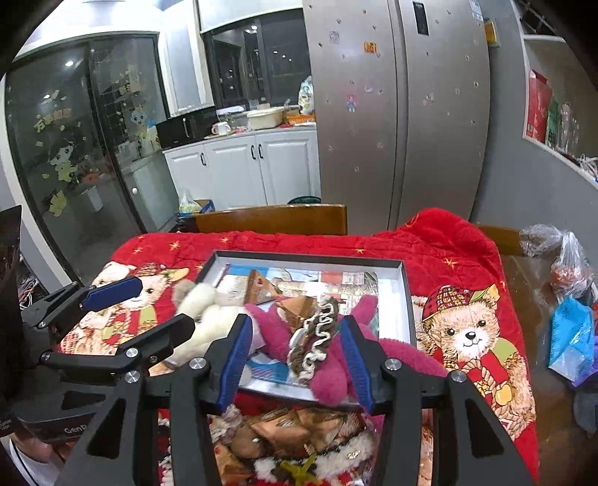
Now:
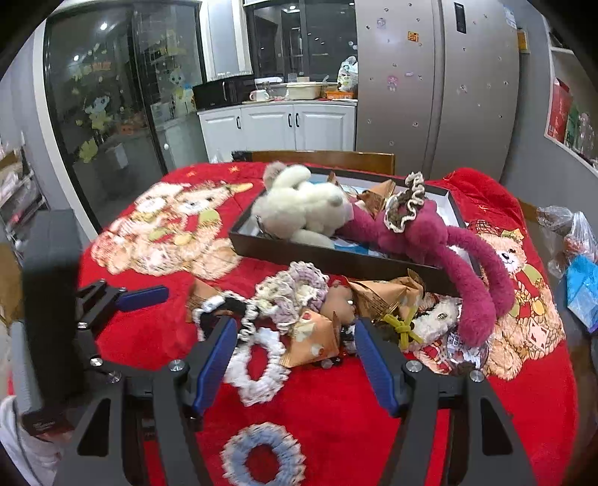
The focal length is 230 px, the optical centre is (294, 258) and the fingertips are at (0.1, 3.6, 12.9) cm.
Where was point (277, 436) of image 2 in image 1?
out of view
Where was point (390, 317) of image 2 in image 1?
[285, 464]
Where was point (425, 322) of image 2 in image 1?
[331, 461]
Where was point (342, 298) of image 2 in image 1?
[247, 438]
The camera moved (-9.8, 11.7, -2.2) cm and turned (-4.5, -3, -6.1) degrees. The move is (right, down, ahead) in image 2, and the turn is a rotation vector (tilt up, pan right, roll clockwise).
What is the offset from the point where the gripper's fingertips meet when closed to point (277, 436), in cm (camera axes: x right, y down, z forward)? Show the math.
Match in image 1: out of view, so can't triangulate
Estimated depth ≈ 13.5 cm
Right of the camera ≈ -1.3 cm
Down from the camera ≈ 13.4 cm
From the fingertips = (right, down, depth) − fingertips = (-1.3, 13.4, 13.5) − (0.1, 3.6, 12.9) = (-1.4, 9.8, 0.6) cm
Between the fingers? no
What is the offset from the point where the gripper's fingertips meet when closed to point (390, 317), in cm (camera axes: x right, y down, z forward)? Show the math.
Match in image 1: (285, 464)
Lens distortion: too large to triangulate
Estimated depth ≈ 17.6 cm
Right of the camera ≈ 8.0 cm
Down from the camera ≈ 5.0 cm
From the fingertips = (right, down, depth) − fingertips = (8.0, 5.0, 17.6) − (0.1, 3.6, 12.9) = (7.9, 1.4, 4.7) cm
Between the fingers? no
